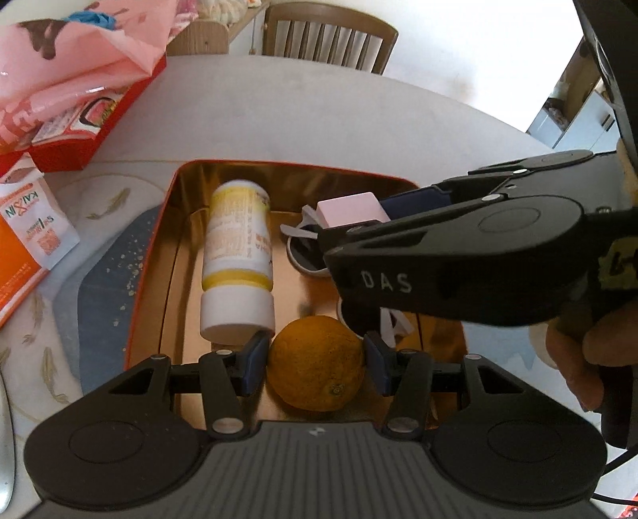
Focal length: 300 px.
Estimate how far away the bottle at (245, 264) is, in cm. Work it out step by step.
True span: about 4.3 cm
Edges: (202, 264), (272, 264)
Span in pixels = 272 - 202 = 70 px
Distance = focal length * true span / span in pixels = 300 * 4.3 / 70 = 18.4 cm
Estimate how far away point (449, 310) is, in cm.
7.3
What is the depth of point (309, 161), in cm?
30.1
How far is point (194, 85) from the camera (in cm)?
35.5
